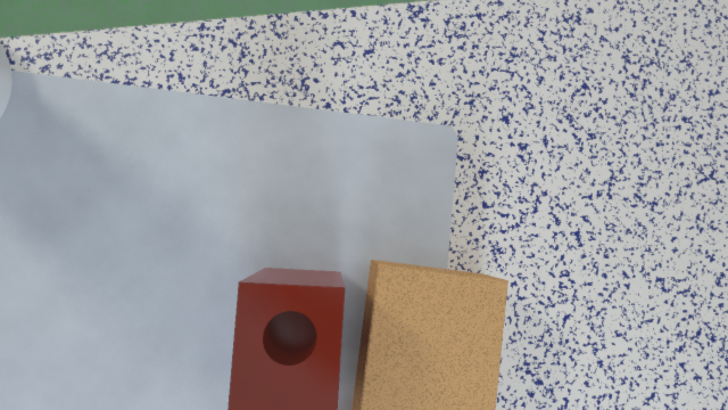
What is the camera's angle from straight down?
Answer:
~6 deg.
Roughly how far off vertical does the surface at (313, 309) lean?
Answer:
~90 deg.
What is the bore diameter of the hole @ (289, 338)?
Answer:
~2.5 cm.
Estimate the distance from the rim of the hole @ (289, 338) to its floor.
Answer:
~1.9 cm.
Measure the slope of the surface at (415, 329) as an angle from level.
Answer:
~0 deg.
